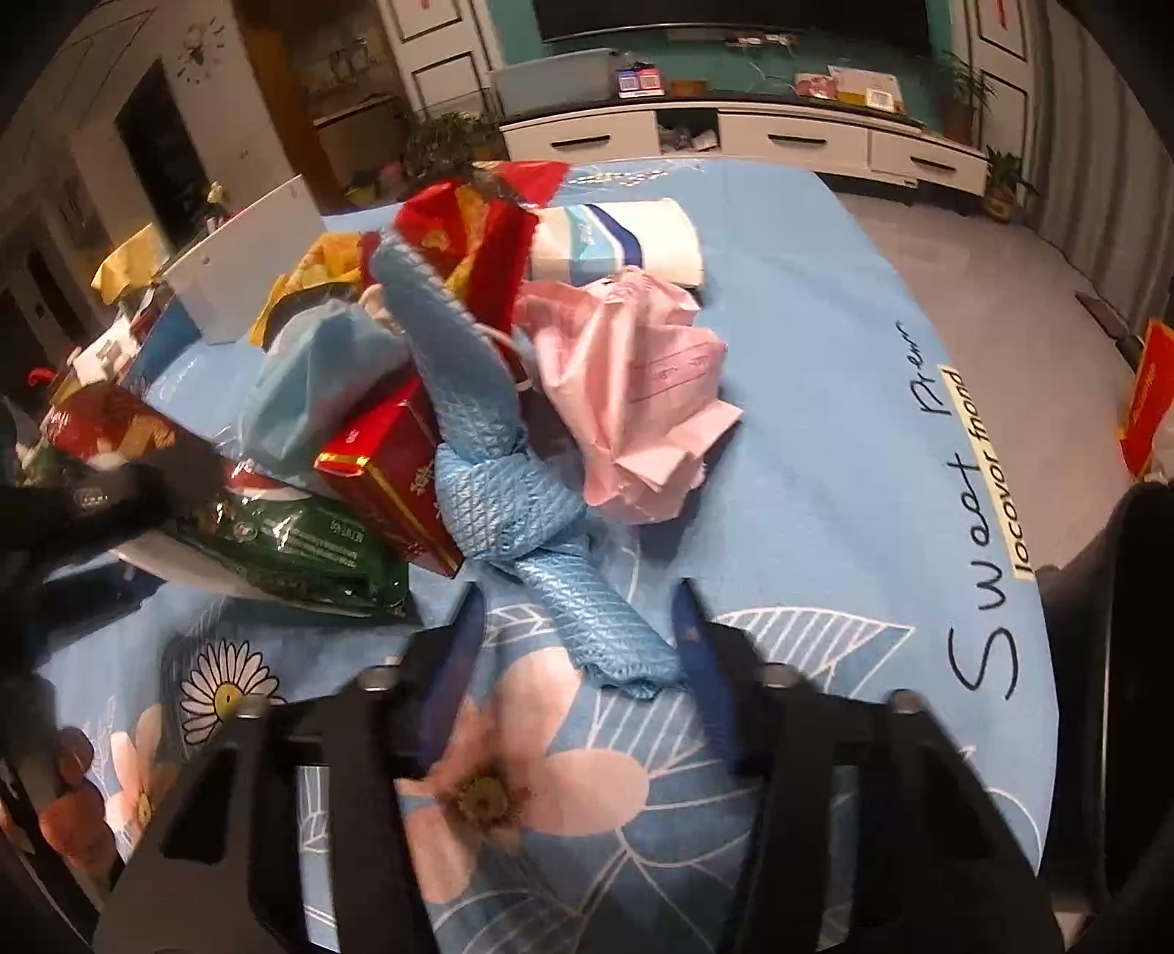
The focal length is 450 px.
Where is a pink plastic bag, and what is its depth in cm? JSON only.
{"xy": [629, 381], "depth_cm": 10.7}
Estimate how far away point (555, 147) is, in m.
1.406
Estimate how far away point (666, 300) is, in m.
0.140
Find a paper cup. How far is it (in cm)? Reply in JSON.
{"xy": [617, 234], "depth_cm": 20.8}
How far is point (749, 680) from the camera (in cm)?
7.6
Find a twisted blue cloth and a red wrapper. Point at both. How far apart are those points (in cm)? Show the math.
Twisted blue cloth: at (507, 483), depth ~ 11.9 cm
Red wrapper: at (478, 221), depth ~ 12.1 cm
Offset across the image ~ 8.1 cm
Depth offset = 12.1 - 11.9 = 0.2 cm
Distance = sqrt(offset across the image**2 + depth offset**2) = sqrt(8.1**2 + 0.2**2) = 8.1 cm
